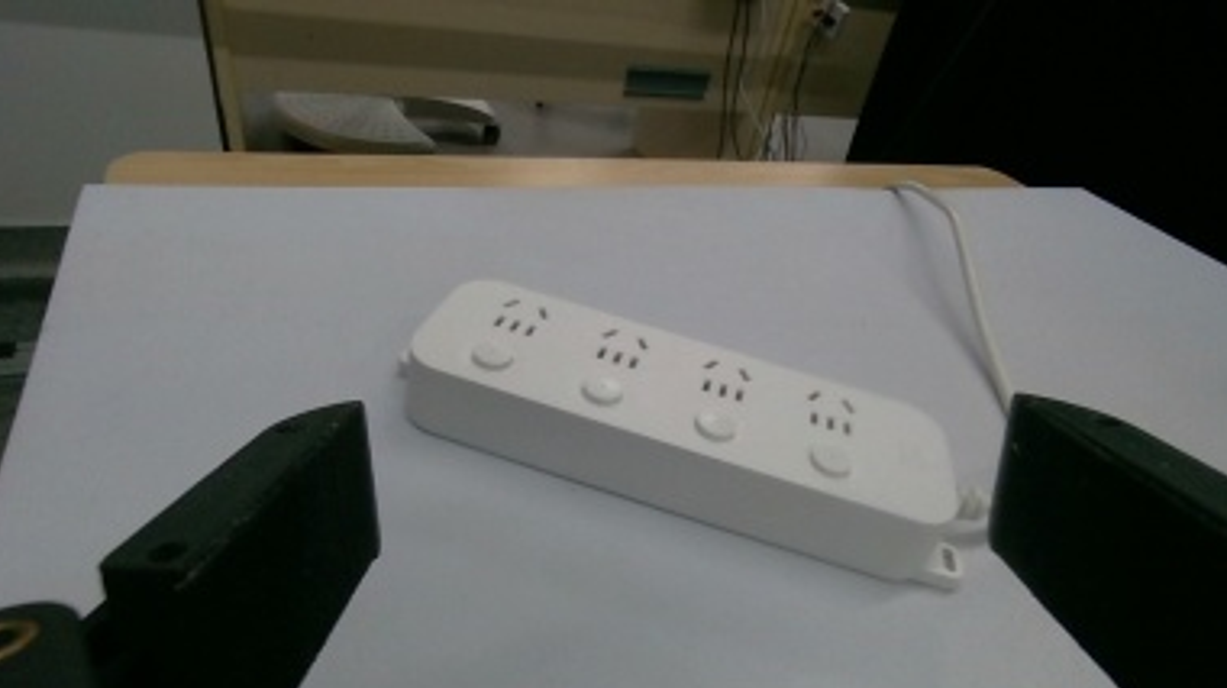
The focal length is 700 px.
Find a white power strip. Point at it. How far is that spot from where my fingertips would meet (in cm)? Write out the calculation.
Where the fingertips would meet: pixel (670, 434), depth ~ 11.4 cm
White power strip: pixel (731, 440), depth ~ 24.5 cm
Forward = object depth - fingertip depth = 24.5 - 11.4 = 13.1 cm
Right of the fingertips ~ 3.2 cm
Down from the fingertips ~ 1.1 cm
Straight-line distance = sqrt(forward**2 + right**2 + down**2) = sqrt(13.1**2 + 3.2**2 + 1.1**2) = 13.5 cm
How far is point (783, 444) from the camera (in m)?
0.249
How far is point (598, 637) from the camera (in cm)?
21.0
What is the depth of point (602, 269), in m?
0.385
